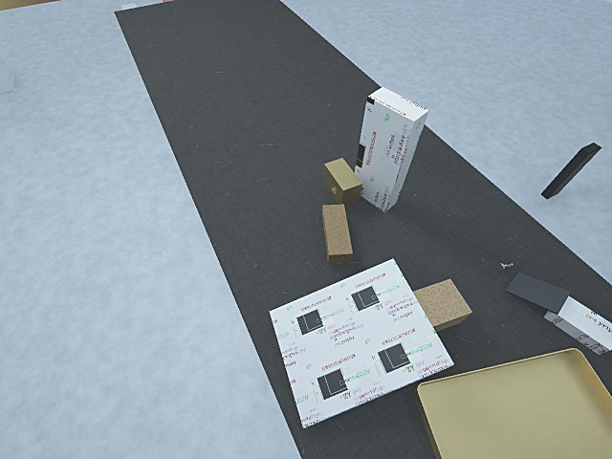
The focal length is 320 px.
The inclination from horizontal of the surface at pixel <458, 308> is 0 degrees.
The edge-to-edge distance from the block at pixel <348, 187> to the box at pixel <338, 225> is 0.015 m.
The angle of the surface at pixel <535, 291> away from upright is 70 degrees.
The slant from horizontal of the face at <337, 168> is 0 degrees.
